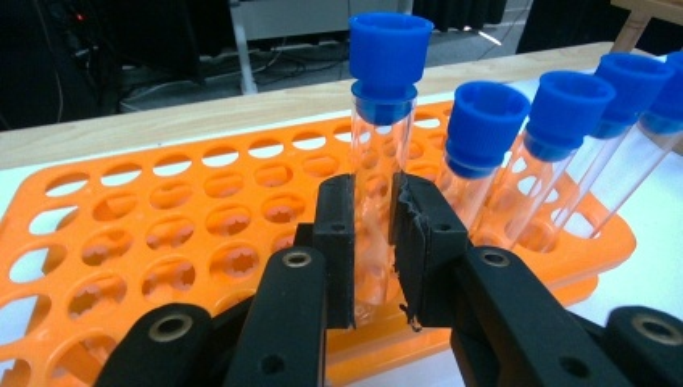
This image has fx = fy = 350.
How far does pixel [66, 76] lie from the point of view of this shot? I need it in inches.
Pixel [66, 76] sits about 43.7in away.
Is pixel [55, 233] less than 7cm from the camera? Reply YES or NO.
NO
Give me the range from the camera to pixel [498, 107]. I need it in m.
The depth is 0.080m.
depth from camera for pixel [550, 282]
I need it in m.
I'd say 0.128m.
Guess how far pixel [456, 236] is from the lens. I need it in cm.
Maybe 7.2cm.
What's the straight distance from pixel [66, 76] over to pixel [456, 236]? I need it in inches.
Straight line: 56.3in.
